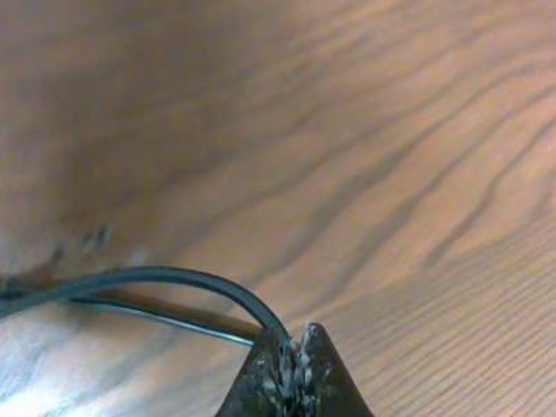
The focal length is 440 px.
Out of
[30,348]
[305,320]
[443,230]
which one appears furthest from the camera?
[443,230]

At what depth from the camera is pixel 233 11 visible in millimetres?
158

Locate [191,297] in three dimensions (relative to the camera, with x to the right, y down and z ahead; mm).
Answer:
(-29, 30, 149)

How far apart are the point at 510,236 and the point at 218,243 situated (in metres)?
0.14

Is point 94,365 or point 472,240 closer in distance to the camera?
point 94,365

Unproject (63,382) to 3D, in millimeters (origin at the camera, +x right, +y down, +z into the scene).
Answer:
(-65, 53, 134)

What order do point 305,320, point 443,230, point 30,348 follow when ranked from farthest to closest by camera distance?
point 443,230 > point 305,320 > point 30,348

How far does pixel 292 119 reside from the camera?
16.5 centimetres

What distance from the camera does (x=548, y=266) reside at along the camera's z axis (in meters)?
0.21

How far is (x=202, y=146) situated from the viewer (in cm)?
15.2

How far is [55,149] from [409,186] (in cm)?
13.2

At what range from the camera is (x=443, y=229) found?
0.19 meters

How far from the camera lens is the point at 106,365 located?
13.8cm

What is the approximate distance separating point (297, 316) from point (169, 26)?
0.11m

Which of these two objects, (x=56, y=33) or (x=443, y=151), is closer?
(x=56, y=33)

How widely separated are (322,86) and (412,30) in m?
0.05

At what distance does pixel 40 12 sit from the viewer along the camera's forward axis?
0.14 metres

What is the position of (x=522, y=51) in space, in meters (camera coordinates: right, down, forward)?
(0.117, -0.076, 0.210)

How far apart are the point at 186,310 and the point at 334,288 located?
2.22 inches

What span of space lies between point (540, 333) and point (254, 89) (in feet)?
0.57

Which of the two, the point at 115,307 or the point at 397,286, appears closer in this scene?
the point at 115,307

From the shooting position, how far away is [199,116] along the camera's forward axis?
152 mm

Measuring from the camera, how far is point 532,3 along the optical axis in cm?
21.4
